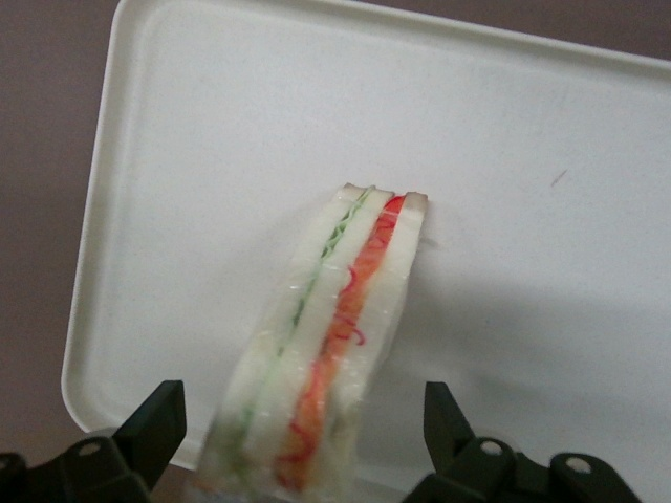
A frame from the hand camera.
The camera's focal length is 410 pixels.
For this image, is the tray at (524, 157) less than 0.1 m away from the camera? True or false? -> False.
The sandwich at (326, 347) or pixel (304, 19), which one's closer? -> Looks like the sandwich at (326, 347).
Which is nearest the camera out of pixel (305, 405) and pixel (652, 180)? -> Pixel (305, 405) sits closer.
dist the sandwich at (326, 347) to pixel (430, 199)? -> About 0.112 m.
